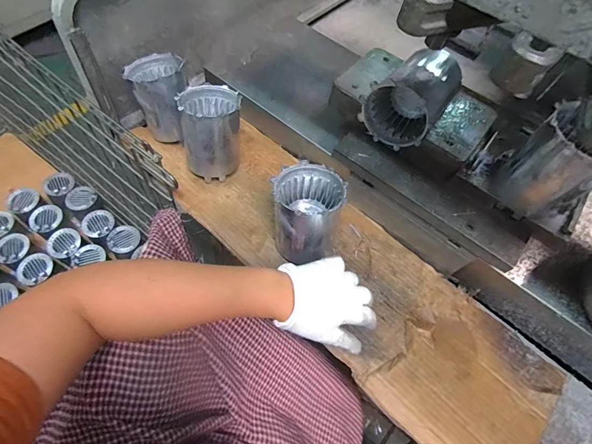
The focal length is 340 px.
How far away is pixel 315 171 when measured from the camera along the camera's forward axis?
479 mm

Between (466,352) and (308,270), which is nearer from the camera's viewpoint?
(308,270)

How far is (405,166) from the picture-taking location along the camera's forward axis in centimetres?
50.6

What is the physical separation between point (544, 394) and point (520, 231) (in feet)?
0.69

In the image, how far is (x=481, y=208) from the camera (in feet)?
1.60

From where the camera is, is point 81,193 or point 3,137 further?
point 3,137

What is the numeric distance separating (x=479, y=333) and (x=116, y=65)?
2.226ft

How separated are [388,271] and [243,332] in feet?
0.76

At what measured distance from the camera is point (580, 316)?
0.48m

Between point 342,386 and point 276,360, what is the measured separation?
6.34 inches

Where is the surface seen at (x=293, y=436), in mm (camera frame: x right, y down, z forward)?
(-4, 296, 473)

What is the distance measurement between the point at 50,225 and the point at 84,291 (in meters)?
0.77

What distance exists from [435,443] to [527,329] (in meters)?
0.24

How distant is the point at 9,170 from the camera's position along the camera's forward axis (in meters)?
1.09

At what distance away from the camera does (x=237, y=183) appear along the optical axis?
0.56 m

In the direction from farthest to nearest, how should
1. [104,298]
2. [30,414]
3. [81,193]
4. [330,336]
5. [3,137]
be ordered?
[3,137] → [81,193] → [330,336] → [104,298] → [30,414]

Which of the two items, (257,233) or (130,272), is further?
(257,233)

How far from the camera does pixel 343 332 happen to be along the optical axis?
1.356 ft

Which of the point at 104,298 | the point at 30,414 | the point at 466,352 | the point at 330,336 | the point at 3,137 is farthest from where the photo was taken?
the point at 3,137

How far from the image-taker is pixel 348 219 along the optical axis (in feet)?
1.84

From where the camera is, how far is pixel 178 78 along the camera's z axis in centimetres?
51.1

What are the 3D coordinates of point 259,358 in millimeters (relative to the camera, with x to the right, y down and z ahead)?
(-54, 199, 493)

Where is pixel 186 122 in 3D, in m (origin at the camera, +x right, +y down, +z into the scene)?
(-0.159, -0.144, 0.483)
